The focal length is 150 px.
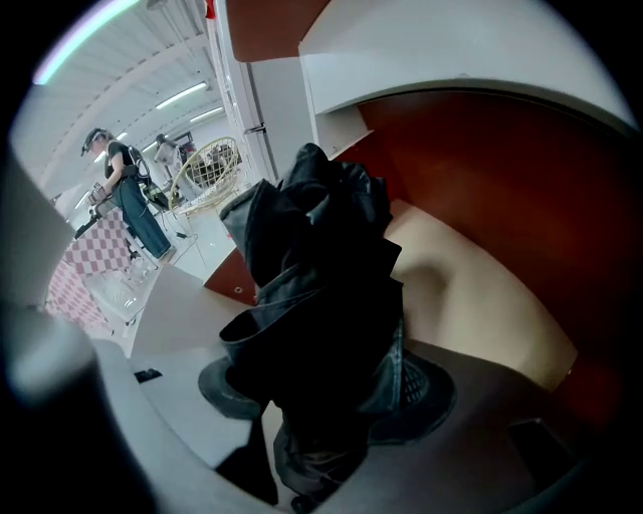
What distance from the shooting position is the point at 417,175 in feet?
0.42

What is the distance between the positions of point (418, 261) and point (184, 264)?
1724mm

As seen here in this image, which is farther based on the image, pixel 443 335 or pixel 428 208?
pixel 428 208

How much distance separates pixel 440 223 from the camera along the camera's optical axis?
14.3 cm

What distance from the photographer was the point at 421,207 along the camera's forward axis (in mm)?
160

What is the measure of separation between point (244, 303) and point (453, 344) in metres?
0.25

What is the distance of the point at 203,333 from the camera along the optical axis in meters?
0.12

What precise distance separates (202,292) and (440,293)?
0.851ft

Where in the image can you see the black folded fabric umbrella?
(318, 260)

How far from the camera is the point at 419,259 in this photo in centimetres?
14.2

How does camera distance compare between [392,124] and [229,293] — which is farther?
[229,293]

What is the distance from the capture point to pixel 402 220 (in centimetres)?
17.1

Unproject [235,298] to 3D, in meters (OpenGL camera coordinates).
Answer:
(-0.124, -0.057, -0.192)

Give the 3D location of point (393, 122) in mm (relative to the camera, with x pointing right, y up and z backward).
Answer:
(61, 119, -100)

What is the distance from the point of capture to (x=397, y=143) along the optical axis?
11.7 centimetres

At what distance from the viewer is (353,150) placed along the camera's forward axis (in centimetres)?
13.3

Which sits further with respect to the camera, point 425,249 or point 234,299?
point 234,299

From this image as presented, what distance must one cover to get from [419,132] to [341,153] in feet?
0.24
